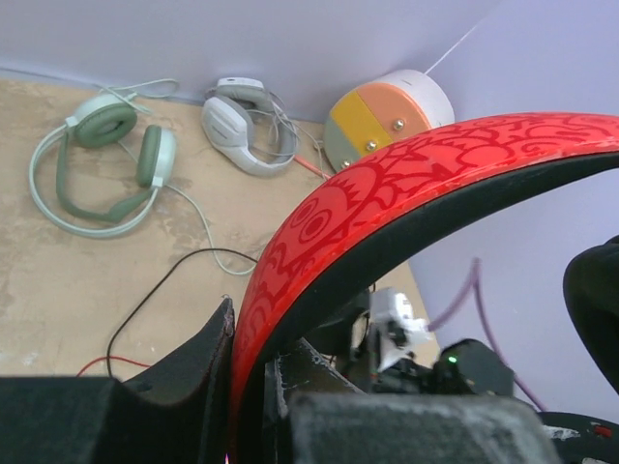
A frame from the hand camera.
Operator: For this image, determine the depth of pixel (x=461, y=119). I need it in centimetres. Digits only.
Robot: 95.7
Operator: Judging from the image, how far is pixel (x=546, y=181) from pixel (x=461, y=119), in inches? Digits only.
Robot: 37.5
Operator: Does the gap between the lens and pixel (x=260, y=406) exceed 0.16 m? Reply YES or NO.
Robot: NO
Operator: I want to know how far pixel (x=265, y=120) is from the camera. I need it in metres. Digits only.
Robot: 0.883
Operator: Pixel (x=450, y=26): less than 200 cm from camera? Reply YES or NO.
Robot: YES
